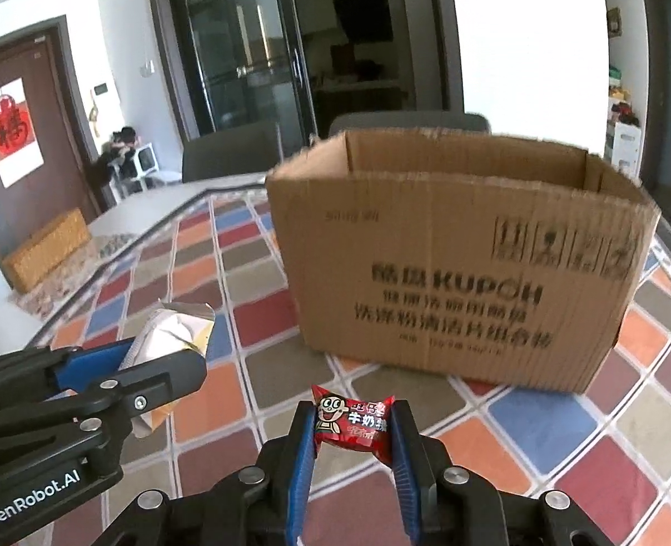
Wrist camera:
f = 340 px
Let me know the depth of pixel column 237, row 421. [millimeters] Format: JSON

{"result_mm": 238}

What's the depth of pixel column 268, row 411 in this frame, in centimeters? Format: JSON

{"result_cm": 24.3}

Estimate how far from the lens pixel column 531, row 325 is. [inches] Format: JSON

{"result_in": 7.1}

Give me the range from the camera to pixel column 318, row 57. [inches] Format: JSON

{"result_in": 119.9}

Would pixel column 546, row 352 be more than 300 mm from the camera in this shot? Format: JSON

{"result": false}

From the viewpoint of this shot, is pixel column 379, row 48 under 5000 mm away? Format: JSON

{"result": true}

